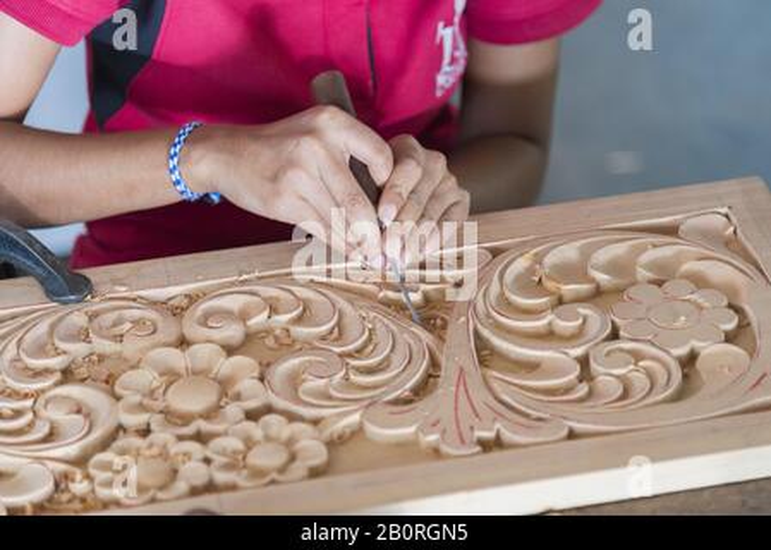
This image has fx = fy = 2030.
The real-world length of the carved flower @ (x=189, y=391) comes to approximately 0.10 m.
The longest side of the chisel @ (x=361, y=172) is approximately 0.20 m.
